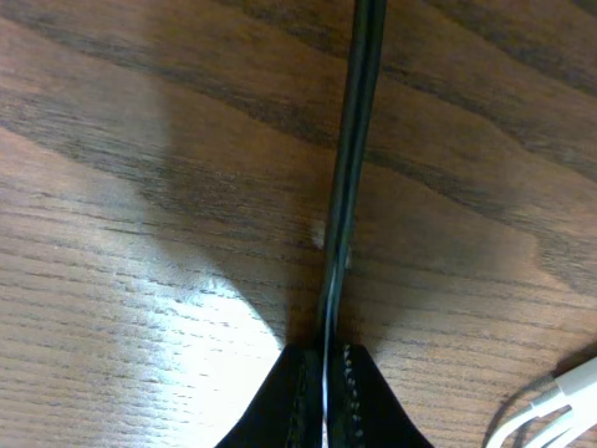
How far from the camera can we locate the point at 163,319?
0.293 feet

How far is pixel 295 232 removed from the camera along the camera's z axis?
3.12 inches

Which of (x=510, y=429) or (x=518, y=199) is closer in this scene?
(x=518, y=199)

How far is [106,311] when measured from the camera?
8.8cm

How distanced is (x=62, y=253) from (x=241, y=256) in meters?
0.035

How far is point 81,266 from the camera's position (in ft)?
0.273

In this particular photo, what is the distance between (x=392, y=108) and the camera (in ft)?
0.223

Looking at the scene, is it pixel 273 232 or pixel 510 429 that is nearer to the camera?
pixel 273 232

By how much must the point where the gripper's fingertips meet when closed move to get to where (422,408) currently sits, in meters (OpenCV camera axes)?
(0.027, 0.015, 0.009)

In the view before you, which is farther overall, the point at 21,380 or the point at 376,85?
the point at 21,380

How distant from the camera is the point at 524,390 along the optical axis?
0.332ft

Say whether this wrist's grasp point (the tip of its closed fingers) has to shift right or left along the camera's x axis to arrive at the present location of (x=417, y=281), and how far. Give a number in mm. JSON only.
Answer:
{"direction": "right", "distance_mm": 20}

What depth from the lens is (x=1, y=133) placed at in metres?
0.071

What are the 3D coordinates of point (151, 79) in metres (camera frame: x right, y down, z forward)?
(-0.023, -0.023, 0.066)

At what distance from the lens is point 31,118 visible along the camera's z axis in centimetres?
6.9

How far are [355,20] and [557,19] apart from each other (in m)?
0.033

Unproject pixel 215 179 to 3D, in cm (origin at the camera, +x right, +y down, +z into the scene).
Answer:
(-1.5, -0.8, 7.4)

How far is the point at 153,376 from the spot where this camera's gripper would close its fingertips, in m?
0.040

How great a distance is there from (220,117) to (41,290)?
5.3 centimetres

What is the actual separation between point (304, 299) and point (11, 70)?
6.5 cm

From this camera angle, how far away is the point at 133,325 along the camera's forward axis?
9.0 cm

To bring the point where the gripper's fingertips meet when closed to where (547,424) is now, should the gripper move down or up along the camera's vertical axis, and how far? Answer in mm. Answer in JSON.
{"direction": "down", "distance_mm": 22}

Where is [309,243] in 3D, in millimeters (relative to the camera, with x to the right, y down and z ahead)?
(2, 4, 80)

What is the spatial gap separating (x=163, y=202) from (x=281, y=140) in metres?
0.025
